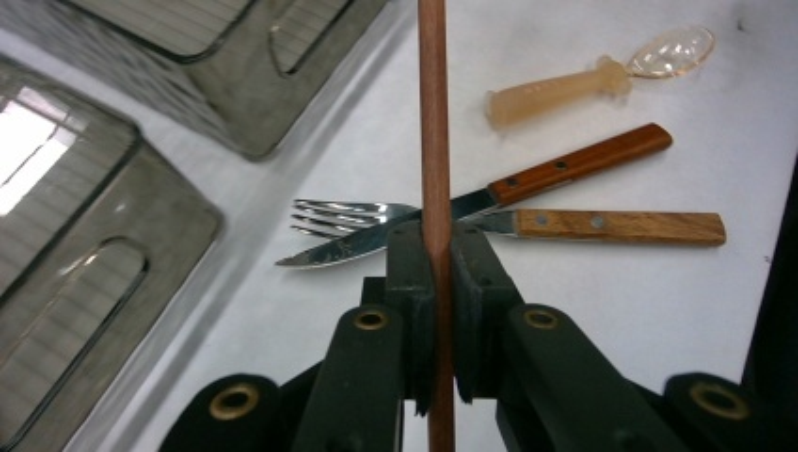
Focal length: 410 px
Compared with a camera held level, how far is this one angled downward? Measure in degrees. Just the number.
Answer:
69
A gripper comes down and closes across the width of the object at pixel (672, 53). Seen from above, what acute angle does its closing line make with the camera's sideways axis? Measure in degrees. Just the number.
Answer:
67
